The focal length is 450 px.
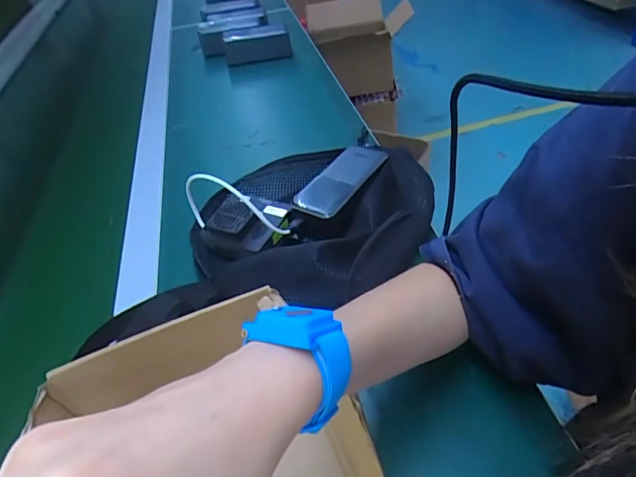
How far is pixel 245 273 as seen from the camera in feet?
1.413

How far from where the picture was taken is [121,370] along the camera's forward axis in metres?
0.338

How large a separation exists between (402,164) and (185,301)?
1.019 ft

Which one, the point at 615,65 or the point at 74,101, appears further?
the point at 615,65

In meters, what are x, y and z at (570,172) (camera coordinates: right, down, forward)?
(0.140, -0.036, 0.238)

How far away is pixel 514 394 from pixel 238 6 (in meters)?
1.037

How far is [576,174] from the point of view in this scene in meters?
0.235

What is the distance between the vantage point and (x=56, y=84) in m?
1.331

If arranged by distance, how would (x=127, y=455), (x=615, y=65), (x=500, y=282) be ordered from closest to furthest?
(x=127, y=455) → (x=500, y=282) → (x=615, y=65)

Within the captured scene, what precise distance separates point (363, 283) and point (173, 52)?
2.485 ft

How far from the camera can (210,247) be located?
0.472 metres

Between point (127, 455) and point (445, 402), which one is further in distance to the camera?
point (445, 402)

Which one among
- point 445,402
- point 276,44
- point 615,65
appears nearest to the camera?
point 445,402

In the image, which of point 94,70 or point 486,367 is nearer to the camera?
point 486,367

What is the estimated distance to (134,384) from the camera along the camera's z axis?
1.126 feet

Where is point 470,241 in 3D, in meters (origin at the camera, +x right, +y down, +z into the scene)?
(0.107, 0.002, 0.307)

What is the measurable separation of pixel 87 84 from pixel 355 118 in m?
1.004

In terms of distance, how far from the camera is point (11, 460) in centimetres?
13.0

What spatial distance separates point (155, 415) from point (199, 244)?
34.1 centimetres

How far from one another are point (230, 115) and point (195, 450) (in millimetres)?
645

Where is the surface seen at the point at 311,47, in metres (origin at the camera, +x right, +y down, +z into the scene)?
(-0.011, -0.350, 0.819)

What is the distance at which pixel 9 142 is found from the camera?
1.447 metres

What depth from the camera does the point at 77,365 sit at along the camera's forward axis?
1.072ft
